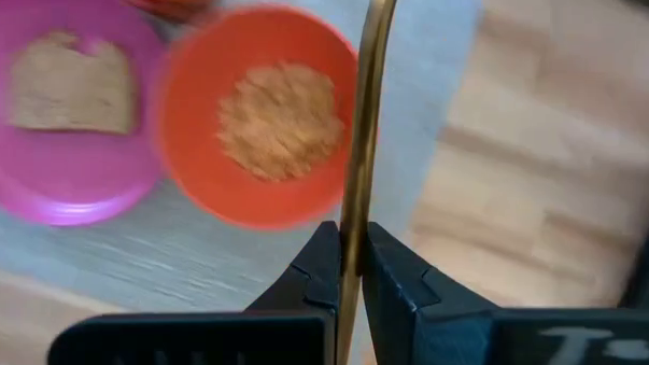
What's the depth of the point at column 285, row 193 in this frame? [meters]
0.278 meters.
Along the viewing direction, how far away is the point at column 116, row 183? [meters]
0.298 meters.
Please determine how far apart the point at column 554, row 177 and the point at column 139, row 111 are. [meters]
0.366 meters.
Tell me the distance from the viewpoint to the point at column 139, row 111. [meters]
0.294 meters.
please estimate depth for the point at column 394, row 51
[meters]
0.297 meters.
Let me know the depth of the point at column 542, row 109. [meters]
0.302 meters.
Any idea how far the point at column 542, row 109 is from the point at column 302, row 194? [meters]
0.222 meters.
